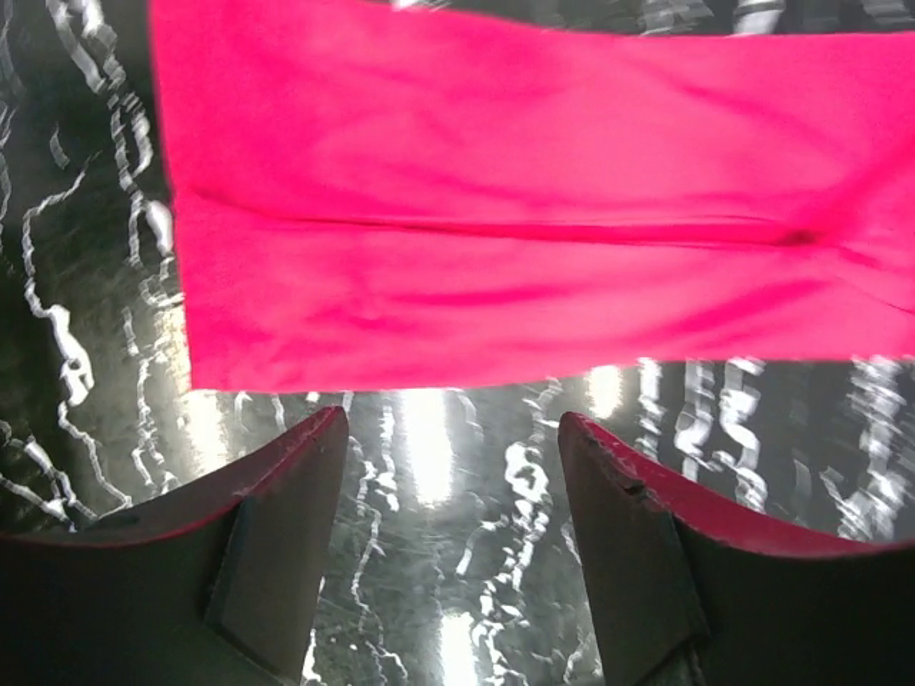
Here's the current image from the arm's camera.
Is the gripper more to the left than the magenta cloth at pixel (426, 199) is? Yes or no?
no
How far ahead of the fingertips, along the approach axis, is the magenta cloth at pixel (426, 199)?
18.4 cm ahead.
